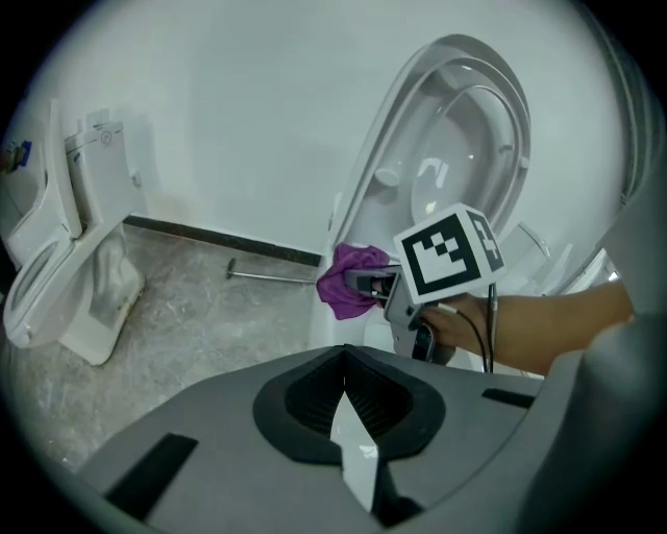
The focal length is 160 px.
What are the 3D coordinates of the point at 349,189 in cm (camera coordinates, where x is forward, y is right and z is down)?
(26.3, 1.8, -13.6)

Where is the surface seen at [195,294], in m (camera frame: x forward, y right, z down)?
(0.576, -0.662, 0.130)

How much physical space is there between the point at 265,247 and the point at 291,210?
0.28 meters

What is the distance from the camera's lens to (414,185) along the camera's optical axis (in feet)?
0.77

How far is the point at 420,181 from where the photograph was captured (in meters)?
0.28

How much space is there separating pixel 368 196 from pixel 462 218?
18.3 cm

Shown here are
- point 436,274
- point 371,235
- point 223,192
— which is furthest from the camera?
point 223,192

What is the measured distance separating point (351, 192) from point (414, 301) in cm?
20.9

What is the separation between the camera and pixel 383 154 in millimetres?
209

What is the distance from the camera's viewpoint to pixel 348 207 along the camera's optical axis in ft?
0.86

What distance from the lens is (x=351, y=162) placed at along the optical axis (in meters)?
0.55

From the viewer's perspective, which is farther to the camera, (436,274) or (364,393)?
(436,274)

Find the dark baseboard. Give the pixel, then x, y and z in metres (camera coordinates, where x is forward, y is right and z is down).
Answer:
(207, 239), at (0.763, -0.767, -0.158)

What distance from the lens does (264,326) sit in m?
0.60

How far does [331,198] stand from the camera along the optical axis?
649 mm

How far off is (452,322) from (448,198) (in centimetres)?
31.2

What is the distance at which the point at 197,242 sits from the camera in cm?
75.9

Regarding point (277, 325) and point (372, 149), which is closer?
point (372, 149)
